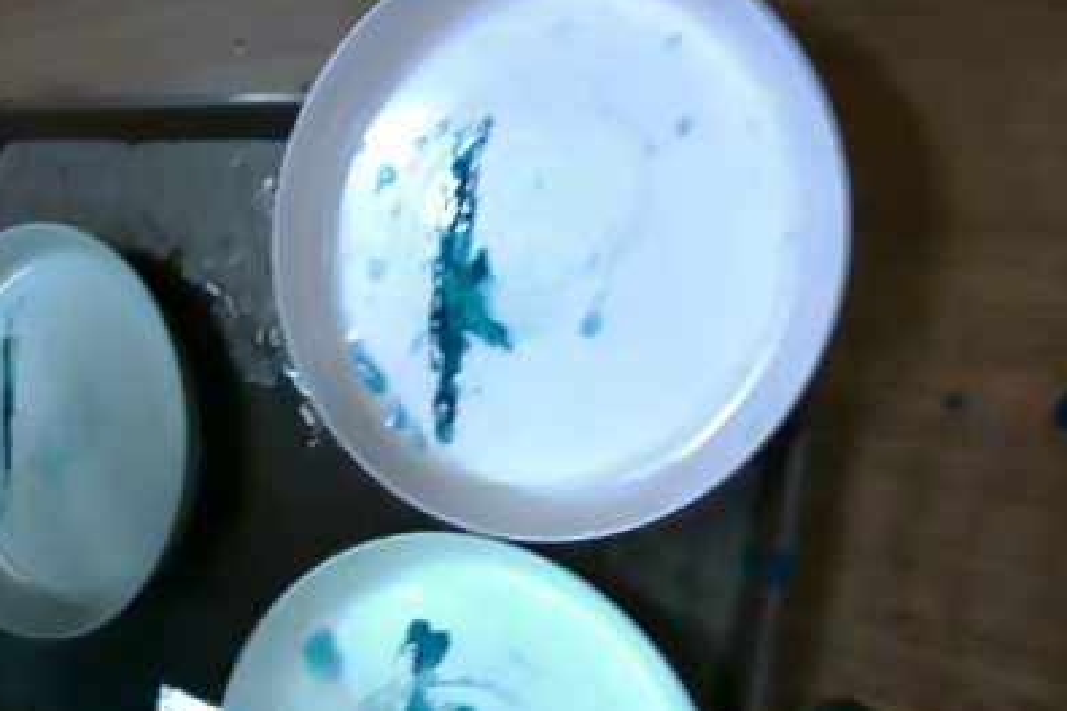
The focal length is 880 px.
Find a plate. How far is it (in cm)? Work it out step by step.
Pixel: (564, 197)
Edge pixels: (276, 235), (847, 235)
Size in the image = 847 − 276 = 571 px
Actual size ≈ 18.6 cm
Depth = focal length × actual size ÷ size in the image = 880 × 18.6 ÷ 571 = 28.7 cm
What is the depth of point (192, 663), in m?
0.368
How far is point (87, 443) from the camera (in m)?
0.393
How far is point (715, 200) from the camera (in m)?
0.259
